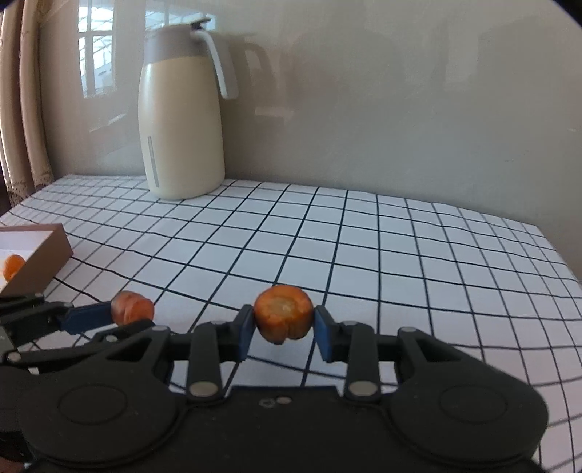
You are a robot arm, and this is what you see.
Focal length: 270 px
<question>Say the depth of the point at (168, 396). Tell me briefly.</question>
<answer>5.0 cm, roughly.</answer>
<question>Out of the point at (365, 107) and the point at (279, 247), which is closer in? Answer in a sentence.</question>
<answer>That's the point at (279, 247).</answer>
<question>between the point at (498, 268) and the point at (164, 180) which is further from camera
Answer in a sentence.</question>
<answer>The point at (164, 180) is further away.</answer>
